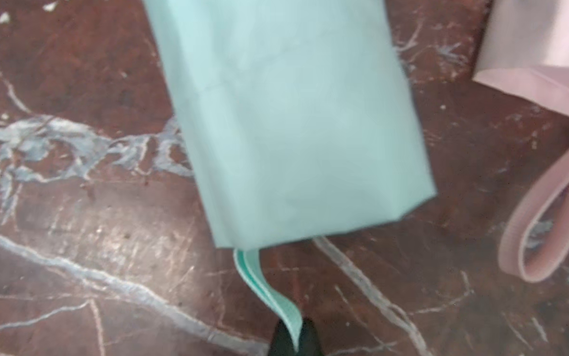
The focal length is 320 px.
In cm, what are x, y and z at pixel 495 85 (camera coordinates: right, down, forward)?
(7.7, -3.2, 11.3)

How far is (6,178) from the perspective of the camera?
112 mm

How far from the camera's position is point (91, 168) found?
112 mm

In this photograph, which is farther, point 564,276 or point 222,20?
point 564,276

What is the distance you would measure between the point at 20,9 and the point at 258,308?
0.411ft

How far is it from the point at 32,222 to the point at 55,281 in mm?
21

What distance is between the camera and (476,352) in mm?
123

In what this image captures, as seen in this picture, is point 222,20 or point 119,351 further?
point 119,351

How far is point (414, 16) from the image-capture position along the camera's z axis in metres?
0.112

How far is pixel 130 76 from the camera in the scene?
110mm

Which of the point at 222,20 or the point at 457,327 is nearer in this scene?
the point at 222,20

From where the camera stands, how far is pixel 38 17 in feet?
0.353

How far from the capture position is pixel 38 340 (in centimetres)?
11.7

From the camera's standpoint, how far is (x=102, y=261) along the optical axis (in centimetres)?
11.5

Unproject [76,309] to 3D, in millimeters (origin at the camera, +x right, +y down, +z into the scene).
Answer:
(-71, 41, 116)

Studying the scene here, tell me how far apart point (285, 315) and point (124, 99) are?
0.085 meters

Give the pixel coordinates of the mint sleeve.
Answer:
(279, 66)
